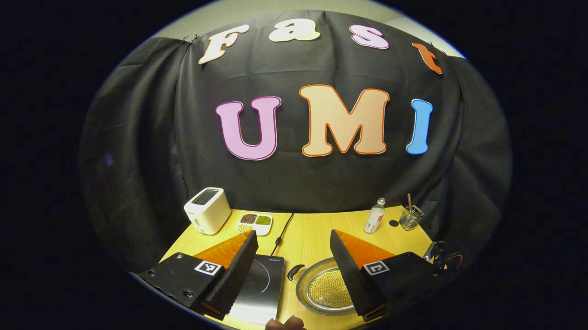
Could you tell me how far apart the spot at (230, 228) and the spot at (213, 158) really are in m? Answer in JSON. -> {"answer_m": 0.364}
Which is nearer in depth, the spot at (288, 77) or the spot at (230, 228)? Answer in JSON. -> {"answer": "spot at (288, 77)"}
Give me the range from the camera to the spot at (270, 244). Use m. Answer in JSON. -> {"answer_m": 0.483}
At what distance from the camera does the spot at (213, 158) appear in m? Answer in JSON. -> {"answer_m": 0.596}
